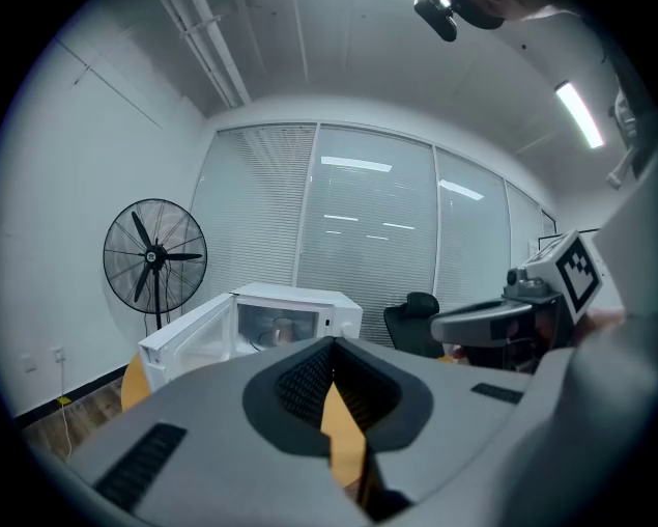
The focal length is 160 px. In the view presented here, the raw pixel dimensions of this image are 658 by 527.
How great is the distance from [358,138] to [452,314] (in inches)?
60.03

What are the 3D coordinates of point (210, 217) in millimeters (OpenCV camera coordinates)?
(-1014, -395, 1129)

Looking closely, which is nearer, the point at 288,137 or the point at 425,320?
the point at 425,320

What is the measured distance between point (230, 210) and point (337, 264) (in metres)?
0.979

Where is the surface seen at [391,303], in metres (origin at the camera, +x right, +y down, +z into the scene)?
(0.468, 0.302, 1.114)

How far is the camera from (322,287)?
44.00 inches

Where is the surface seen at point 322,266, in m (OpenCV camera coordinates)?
(-0.045, 0.019, 1.122)

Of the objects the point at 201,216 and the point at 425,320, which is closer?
the point at 425,320

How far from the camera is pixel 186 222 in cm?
87.2

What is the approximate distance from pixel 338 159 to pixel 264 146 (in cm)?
67.2

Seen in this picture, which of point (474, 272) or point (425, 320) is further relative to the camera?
point (474, 272)

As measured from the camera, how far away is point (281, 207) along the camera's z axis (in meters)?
1.132

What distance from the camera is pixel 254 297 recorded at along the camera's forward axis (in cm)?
47.2

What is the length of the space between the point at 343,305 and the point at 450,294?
1152 mm

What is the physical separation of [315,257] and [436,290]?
3.310ft

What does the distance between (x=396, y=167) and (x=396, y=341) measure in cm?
132.8

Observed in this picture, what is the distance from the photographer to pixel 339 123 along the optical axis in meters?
1.120

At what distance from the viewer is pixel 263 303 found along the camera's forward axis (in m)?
0.478

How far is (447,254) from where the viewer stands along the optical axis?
1.120 metres

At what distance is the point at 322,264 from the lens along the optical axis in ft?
3.683

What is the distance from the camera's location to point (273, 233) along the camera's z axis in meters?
1.129
